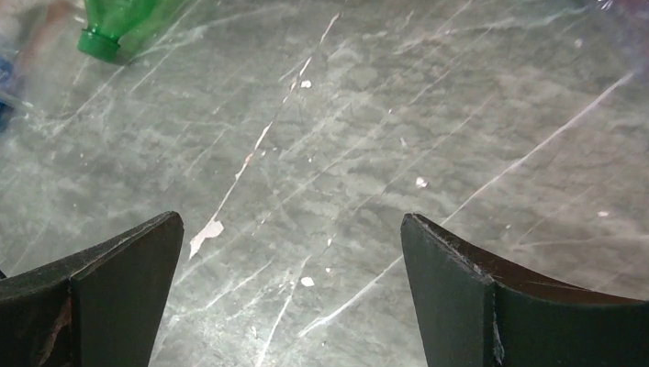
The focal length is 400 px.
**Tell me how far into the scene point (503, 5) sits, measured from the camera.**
In this image, the depth of point (503, 5) is roughly 27.1 cm.

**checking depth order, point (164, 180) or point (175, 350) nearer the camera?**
Depth-wise, of point (164, 180) and point (175, 350), the nearer is point (175, 350).

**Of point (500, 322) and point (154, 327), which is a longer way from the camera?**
Depth comparison of point (500, 322) and point (154, 327): the farther is point (154, 327).

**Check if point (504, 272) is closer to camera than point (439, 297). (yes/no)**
yes

